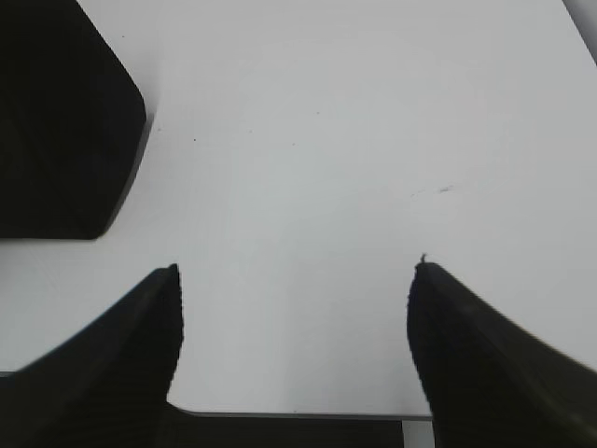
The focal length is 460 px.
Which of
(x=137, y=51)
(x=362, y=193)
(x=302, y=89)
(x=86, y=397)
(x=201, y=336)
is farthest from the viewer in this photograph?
(x=137, y=51)

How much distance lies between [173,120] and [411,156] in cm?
23.7

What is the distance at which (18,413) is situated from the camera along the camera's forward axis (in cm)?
6.2

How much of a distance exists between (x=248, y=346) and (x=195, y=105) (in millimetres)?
262

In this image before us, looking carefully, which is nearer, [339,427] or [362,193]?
[339,427]

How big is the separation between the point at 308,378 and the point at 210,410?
68mm

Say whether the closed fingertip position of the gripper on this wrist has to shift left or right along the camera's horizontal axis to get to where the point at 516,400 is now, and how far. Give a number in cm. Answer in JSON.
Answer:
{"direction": "right", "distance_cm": 3.3}

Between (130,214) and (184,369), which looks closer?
(184,369)

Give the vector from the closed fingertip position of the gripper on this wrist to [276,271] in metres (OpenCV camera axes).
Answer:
(-0.018, 0.025, 0.237)

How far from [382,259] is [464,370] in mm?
272

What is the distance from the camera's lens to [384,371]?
12.19 inches

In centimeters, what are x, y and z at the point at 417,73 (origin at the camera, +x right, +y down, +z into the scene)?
(12.1, -13.9, 47.7)

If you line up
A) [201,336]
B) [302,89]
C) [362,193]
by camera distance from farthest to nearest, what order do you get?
[302,89], [362,193], [201,336]

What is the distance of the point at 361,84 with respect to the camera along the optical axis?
0.474 metres

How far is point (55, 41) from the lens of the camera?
32.4 cm

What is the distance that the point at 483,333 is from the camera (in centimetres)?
8.4

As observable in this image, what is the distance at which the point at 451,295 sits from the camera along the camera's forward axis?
0.099 m

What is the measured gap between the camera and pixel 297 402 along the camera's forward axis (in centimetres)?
30.3

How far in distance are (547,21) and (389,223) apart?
0.321 metres

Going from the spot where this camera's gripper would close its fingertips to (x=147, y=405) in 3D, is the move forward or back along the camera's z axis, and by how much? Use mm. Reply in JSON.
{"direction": "back", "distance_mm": 25}

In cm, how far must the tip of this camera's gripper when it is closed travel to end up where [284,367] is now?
21.3

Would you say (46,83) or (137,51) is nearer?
(46,83)

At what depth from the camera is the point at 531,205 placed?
0.376 m

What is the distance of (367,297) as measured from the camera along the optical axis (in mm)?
341

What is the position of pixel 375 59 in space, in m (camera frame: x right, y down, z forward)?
(0.080, -0.159, 0.494)

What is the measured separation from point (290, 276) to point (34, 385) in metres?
0.289

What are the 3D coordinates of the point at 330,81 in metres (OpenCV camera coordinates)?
(0.031, -0.131, 0.479)
